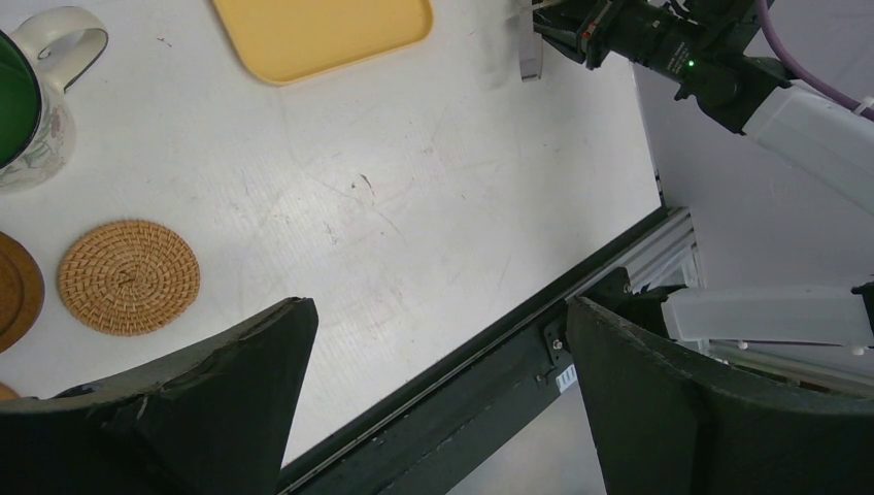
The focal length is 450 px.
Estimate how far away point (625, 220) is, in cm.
71.5
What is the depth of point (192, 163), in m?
0.40
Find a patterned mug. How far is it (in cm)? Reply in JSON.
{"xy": [37, 131], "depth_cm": 25.9}
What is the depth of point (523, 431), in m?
0.64
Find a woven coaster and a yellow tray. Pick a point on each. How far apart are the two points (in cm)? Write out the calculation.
Woven coaster: at (129, 275), depth ≈ 37.3 cm
Yellow tray: at (299, 38), depth ≈ 43.4 cm
Difference across the image ≈ 26.0 cm
Depth difference = 43.4 - 37.3 = 6.1 cm
Distance = √(difference across the image² + depth difference²) = √(26.0² + 6.1²) = 26.7 cm
